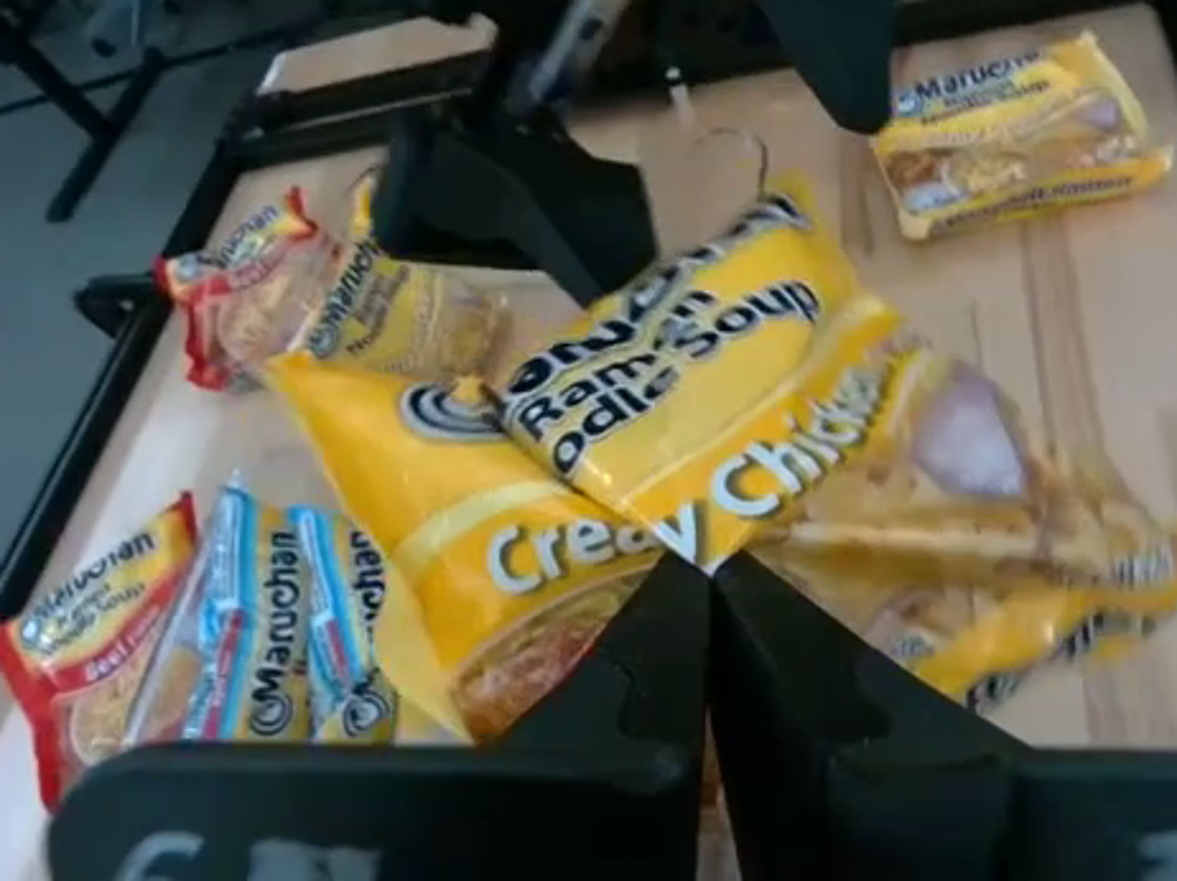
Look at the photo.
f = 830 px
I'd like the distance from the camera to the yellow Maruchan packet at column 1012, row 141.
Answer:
0.441 meters.
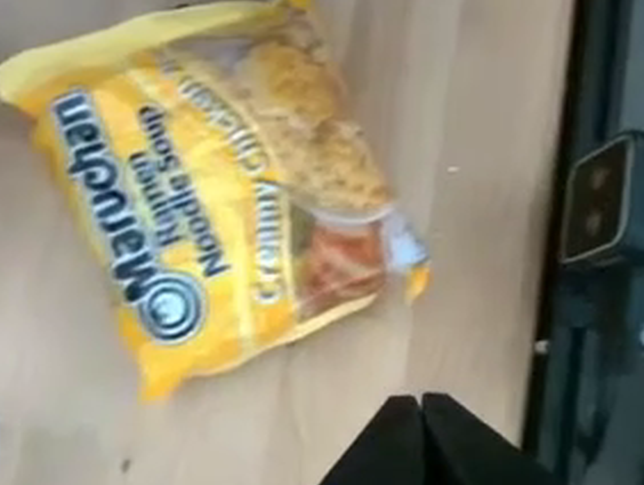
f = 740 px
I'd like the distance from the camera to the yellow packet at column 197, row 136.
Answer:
0.249 meters.
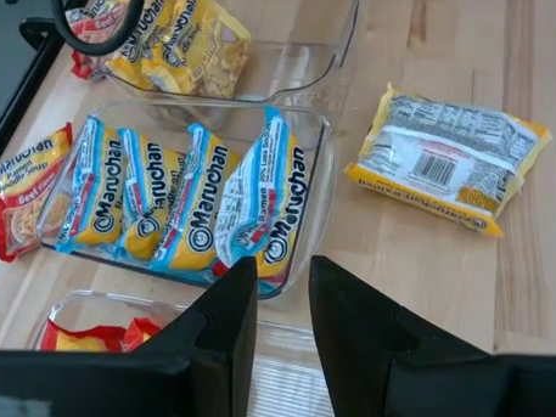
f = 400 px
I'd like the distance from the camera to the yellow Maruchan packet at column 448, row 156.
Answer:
0.330 meters.
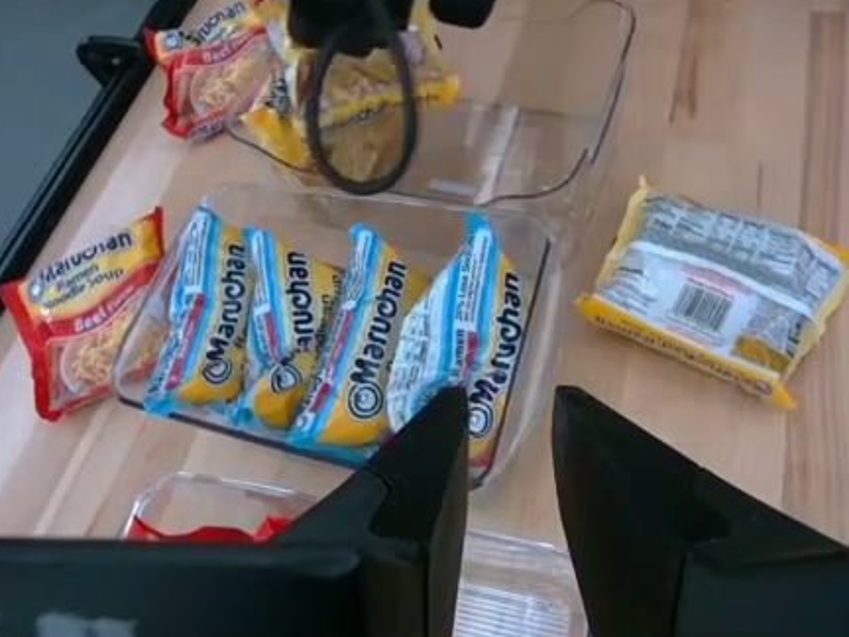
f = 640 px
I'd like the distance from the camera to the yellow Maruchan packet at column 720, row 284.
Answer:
0.377 meters.
